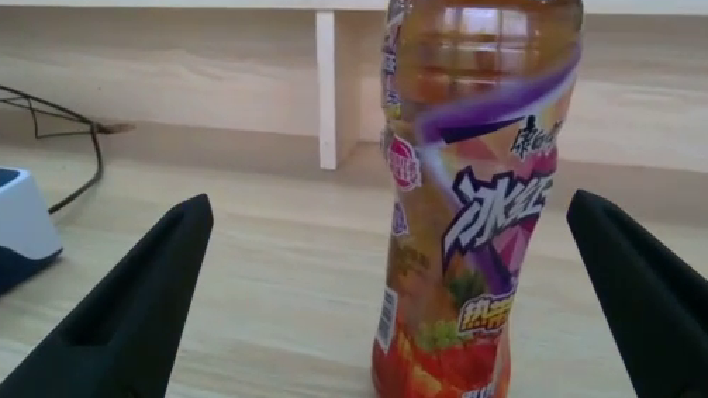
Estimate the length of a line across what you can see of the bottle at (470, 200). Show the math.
Physical span ≈ 4.8 cm
Opposite edges: (394, 184), (538, 215)
Span in pixels = √((538 - 394)² + (215 - 184)²) = 147 px
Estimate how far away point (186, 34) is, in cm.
60.4
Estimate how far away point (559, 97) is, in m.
0.128
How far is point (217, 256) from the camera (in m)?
0.356
